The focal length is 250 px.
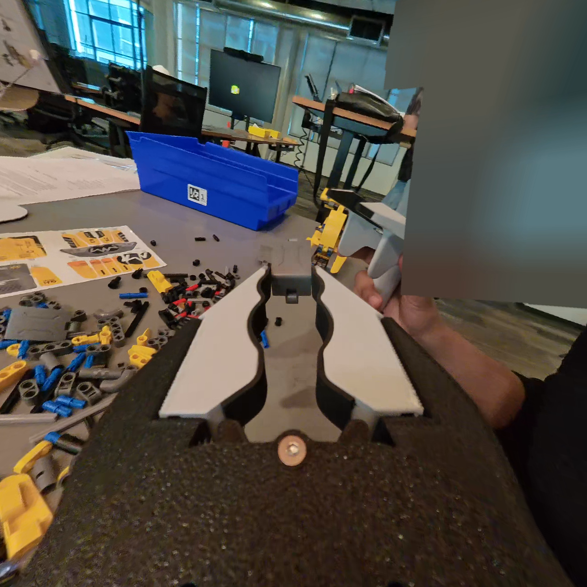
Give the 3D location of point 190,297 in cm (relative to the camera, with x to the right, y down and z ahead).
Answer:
(-11.2, 0.4, 26.8)

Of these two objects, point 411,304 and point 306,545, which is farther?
point 411,304

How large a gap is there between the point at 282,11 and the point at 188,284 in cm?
732.3

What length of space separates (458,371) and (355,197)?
23.6 centimetres

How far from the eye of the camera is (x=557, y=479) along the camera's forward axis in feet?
0.60

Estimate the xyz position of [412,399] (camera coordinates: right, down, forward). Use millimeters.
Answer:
(32, 28, 66)

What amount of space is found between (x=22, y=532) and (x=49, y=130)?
186.22 inches

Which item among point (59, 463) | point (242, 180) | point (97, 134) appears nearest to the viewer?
point (59, 463)

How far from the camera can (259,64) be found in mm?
4988

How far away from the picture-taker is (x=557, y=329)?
2.28 metres

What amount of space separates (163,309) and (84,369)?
8.8 cm

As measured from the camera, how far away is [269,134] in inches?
156.70

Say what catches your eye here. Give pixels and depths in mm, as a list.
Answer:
- grey table (190, 219): 452 mm
- blue bin (222, 181): 444 mm

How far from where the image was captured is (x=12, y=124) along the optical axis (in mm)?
3468

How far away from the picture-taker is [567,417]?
200 mm

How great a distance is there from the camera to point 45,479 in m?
0.12

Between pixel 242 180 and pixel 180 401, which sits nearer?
pixel 180 401

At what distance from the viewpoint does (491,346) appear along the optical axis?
176.4cm
